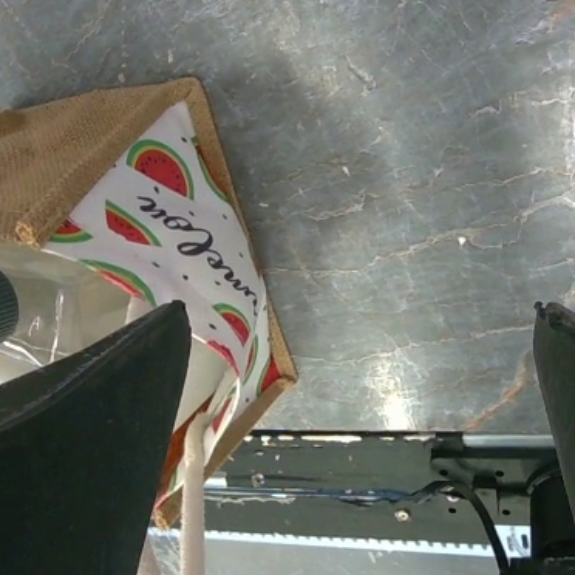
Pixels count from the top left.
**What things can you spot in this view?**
Watermelon-print burlap bag, clear plastic item, grey marbled surface, dark metal frame, cables, black gripper fingers

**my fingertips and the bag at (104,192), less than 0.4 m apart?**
Yes.

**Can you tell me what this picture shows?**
A burlap bag with a watermelon-print panel sits open on a grey, marble-look surface, seen between the dark fingers of a gripper, with a dark metal frame and cables below.

